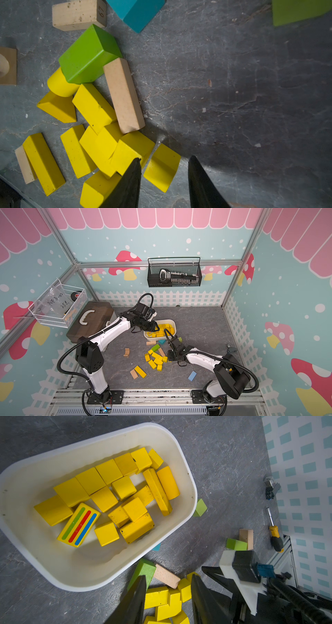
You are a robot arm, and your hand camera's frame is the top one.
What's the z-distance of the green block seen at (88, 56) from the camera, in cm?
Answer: 11.8 cm or so.
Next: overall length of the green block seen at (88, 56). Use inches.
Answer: Probably 2.7 in.
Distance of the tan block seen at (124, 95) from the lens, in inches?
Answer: 5.0 in.
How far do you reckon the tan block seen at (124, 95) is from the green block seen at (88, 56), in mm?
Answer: 51 mm
